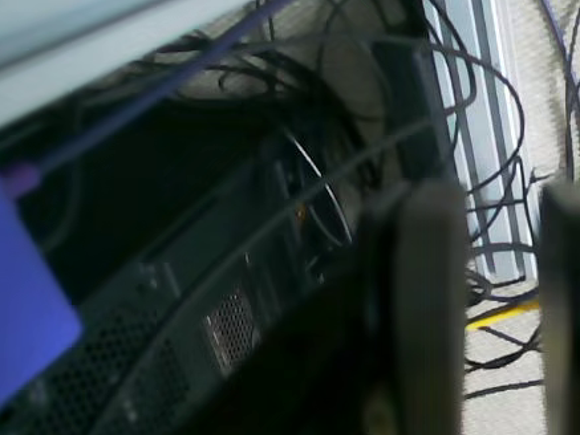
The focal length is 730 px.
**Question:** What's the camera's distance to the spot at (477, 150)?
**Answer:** 63.4 cm

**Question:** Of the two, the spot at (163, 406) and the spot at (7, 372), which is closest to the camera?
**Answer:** the spot at (7, 372)

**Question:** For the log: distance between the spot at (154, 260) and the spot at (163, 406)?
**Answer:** 10.6 cm

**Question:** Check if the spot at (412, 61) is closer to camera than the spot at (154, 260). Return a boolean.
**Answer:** false

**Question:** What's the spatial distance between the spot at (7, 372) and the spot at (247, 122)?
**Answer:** 57.1 cm

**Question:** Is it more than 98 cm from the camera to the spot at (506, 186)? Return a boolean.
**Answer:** false

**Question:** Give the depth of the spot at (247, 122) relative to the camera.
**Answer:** 72.3 cm

